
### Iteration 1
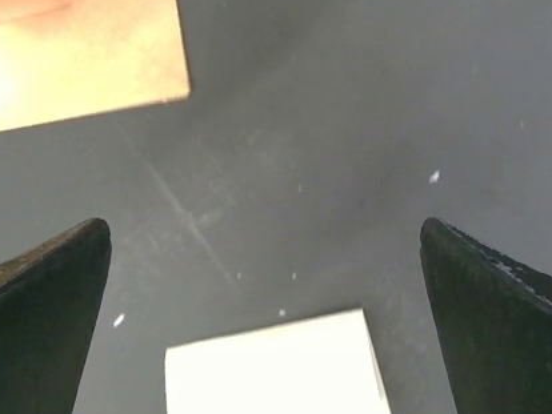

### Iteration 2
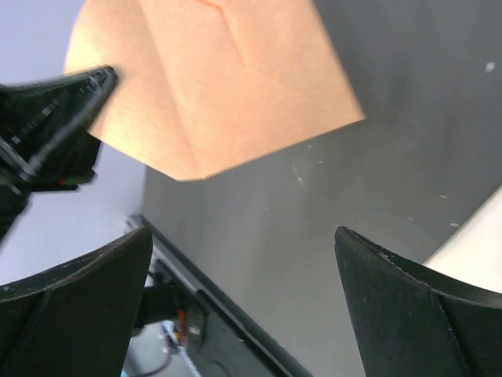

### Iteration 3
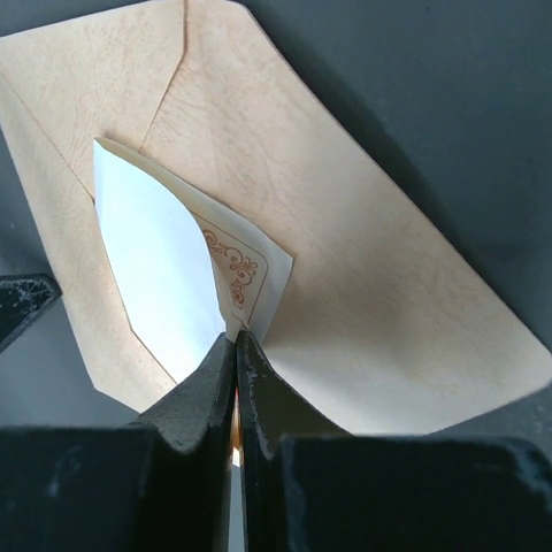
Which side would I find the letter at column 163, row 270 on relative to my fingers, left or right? left
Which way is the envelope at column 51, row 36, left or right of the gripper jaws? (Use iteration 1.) left
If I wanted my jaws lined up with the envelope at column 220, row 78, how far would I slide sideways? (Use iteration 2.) left by 1.6 centimeters
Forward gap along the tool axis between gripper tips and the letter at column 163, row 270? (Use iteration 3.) 2.2 centimeters
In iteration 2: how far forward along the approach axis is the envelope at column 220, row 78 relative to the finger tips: 10.7 centimeters
